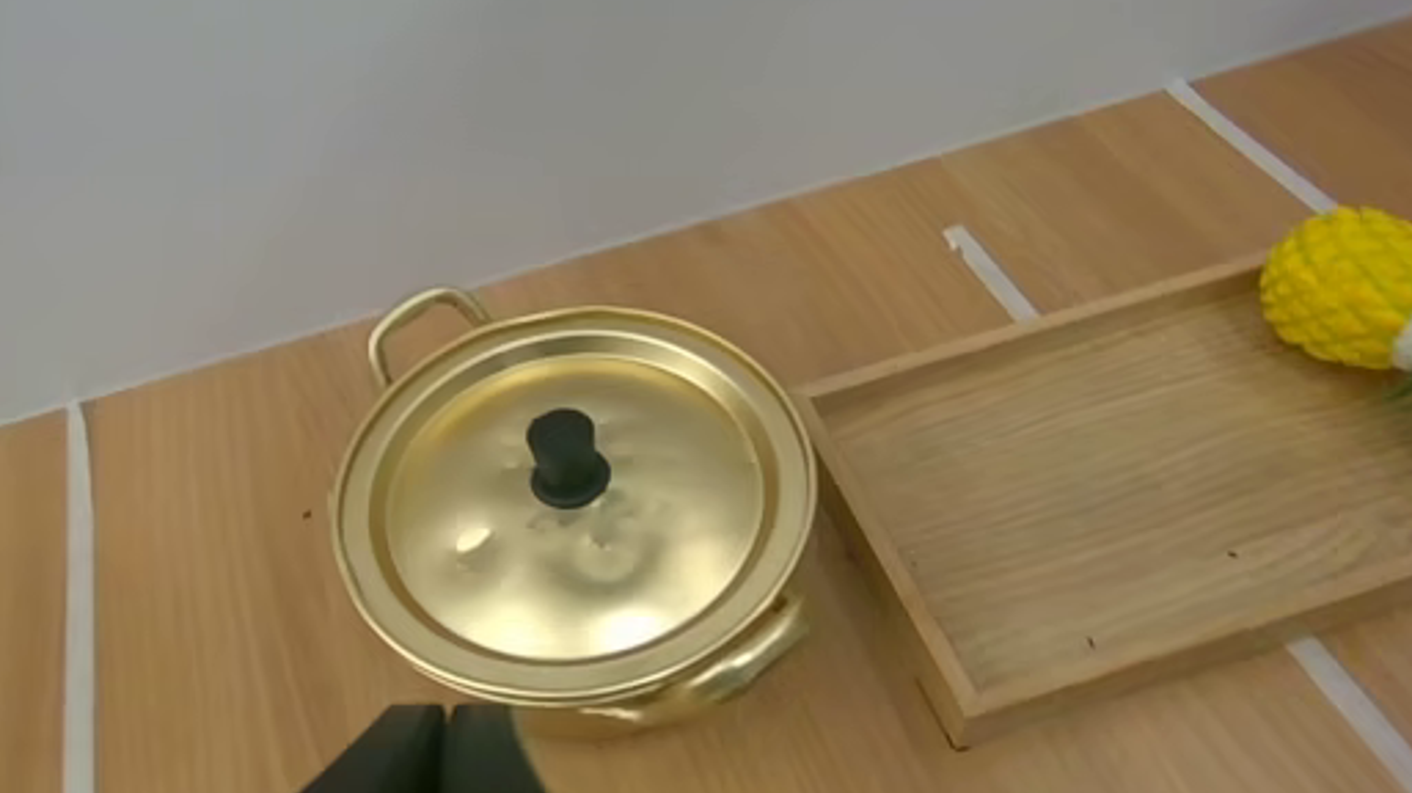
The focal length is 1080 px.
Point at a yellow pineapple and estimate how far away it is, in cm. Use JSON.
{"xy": [1352, 284], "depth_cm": 40.4}
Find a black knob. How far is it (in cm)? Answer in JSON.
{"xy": [565, 461], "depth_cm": 35.1}
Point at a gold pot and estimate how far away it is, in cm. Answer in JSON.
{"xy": [576, 513], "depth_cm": 36.2}
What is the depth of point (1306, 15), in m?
0.576
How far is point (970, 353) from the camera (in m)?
0.456
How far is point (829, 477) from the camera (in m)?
0.427
